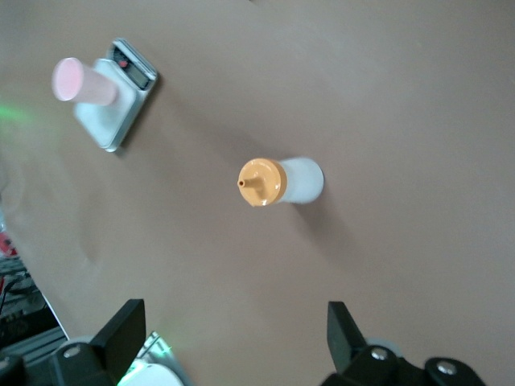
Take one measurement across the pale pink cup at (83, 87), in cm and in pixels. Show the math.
True span ≈ 6.4 cm
Endpoints: (82, 102), (86, 66)
Apparent span = sqrt((86 - 82)^2 + (102 - 66)^2) = 36 px
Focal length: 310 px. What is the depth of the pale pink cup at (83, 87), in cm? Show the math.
Depth = focal length * true span / apparent span = 310 * 6.4 / 36 = 55.1 cm
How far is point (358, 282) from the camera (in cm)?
45.2
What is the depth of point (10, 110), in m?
0.87
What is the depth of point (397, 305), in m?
0.43
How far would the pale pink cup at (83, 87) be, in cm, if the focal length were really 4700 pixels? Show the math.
Depth = focal length * true span / apparent span = 4700 * 6.4 / 36 = 835.6 cm
